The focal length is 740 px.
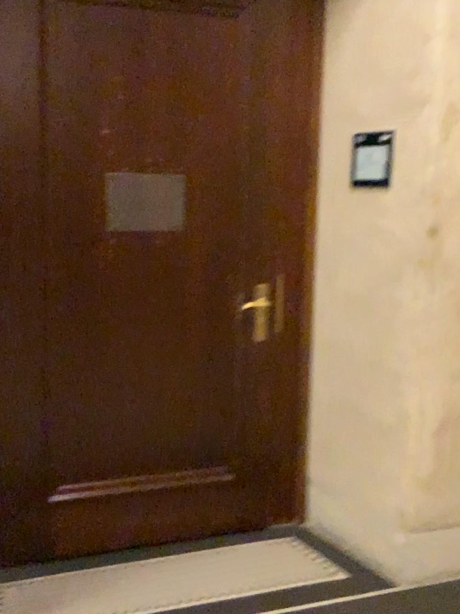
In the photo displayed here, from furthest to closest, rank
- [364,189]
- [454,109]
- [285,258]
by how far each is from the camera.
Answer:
1. [285,258]
2. [364,189]
3. [454,109]

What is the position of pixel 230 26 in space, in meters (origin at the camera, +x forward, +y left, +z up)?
(2.87, 0.00, 1.09)

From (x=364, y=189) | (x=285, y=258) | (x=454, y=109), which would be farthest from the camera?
(x=285, y=258)

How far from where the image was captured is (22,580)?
9.16 ft

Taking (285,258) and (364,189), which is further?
(285,258)

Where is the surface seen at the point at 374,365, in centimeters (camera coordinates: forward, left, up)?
(290, -56, -23)

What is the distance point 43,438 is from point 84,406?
196 mm

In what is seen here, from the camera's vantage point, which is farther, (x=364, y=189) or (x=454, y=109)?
(x=364, y=189)

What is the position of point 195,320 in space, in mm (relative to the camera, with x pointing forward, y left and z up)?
(3010, 142, -55)

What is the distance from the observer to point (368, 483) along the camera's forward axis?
296 cm

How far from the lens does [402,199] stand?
8.94 feet

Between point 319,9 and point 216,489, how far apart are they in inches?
80.1

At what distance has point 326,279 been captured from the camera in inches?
123

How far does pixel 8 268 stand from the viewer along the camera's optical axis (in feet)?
8.86

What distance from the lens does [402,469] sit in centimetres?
285

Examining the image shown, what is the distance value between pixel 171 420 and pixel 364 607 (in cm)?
101

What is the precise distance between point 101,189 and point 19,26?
0.64 m

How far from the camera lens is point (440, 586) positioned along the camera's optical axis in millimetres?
2861

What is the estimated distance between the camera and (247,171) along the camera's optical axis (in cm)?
299

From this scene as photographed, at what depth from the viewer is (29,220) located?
2.70 meters

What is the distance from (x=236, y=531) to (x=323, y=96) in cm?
187

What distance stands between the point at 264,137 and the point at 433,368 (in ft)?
3.69
